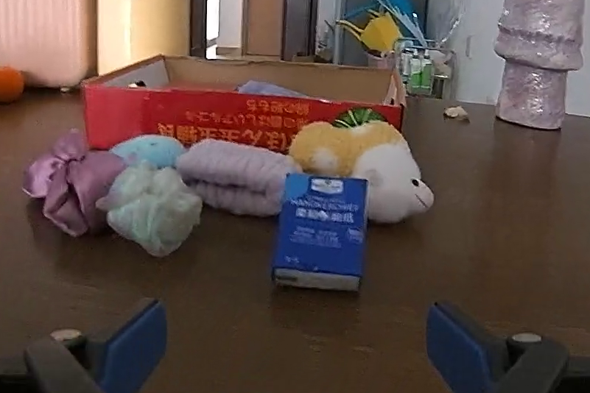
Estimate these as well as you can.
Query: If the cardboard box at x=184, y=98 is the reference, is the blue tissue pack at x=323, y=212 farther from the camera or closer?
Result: closer
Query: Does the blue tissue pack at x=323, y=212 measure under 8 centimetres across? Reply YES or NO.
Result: YES
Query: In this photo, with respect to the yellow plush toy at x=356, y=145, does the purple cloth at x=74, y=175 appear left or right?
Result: left
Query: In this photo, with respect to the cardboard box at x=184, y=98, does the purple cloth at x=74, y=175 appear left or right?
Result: left
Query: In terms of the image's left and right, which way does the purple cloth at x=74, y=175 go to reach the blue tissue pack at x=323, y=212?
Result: right
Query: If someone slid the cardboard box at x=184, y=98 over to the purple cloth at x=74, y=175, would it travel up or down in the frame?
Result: down
